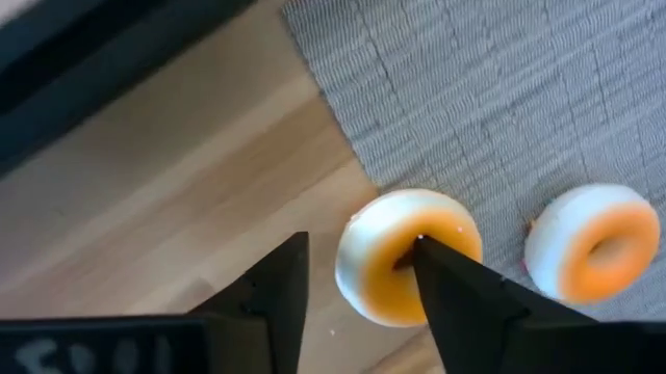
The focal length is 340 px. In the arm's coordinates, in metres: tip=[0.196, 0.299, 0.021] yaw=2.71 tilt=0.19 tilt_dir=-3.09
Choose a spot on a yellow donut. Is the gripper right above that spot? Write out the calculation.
Yellow donut: pixel (593, 239)
Where the gripper would land: (366, 249)
Gap right in the picture ≈ 0.088 m
Gap up in the picture ≈ -0.004 m
Picture right, in the arm's axes = (cos(yaw), sin(yaw)) = (cos(2.71), sin(2.71)) = (-0.908, 0.418)
Picture up, in the arm's axes = (-sin(yaw), cos(yaw)) = (-0.418, -0.908)
Move = gap right × picture right + gap up × picture up = 0.088 × (-0.908, 0.418) + (-0.004) × (-0.418, -0.908) = (-0.078, 0.040) m
Target = tip + move = (0.196, 0.299) + (-0.078, 0.040) = (0.118, 0.339) m
Length of the move = √((-0.078)² + 0.040²) = 0.088 m
Lined up (within 0.02 m)? 0.088 ≥ 0.02, so no
